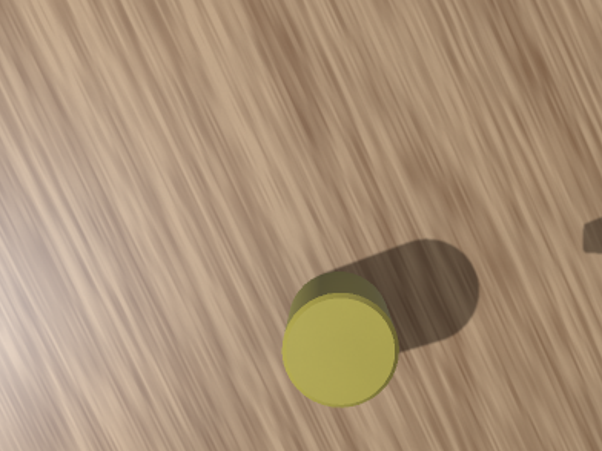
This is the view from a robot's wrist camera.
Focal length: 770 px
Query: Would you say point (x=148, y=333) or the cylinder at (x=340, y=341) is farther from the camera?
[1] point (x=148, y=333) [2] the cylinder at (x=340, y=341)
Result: [1] point (x=148, y=333)
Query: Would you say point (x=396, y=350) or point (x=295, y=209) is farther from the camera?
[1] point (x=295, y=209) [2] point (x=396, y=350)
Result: [1] point (x=295, y=209)
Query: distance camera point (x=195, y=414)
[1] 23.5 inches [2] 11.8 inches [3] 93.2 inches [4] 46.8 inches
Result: [2] 11.8 inches
